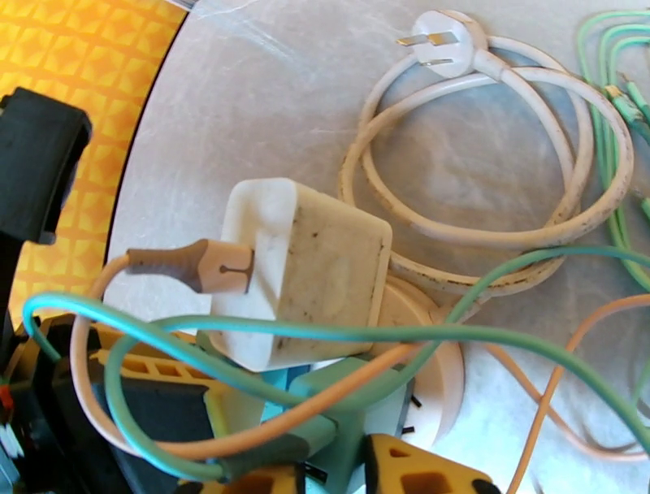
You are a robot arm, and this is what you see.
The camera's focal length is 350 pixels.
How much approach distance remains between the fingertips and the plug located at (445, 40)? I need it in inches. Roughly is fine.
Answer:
4 in from the fingertips.
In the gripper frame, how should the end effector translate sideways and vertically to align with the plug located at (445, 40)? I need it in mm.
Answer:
Move the gripper 50 mm to the right and 121 mm up.
